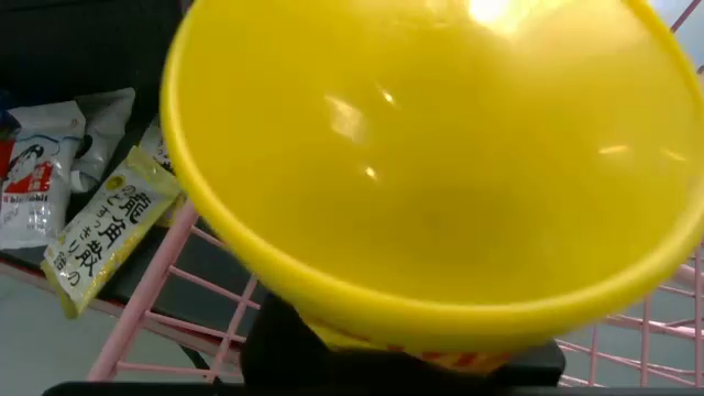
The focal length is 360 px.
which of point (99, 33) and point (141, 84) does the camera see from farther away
point (141, 84)
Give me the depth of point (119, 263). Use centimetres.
42.1
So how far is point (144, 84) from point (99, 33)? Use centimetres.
8.6
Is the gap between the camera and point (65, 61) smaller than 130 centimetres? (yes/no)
yes
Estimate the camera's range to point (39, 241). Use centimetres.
48.7
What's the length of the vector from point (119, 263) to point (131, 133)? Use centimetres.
23.3
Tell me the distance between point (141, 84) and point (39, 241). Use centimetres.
26.0
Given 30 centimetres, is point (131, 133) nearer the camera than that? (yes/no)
no
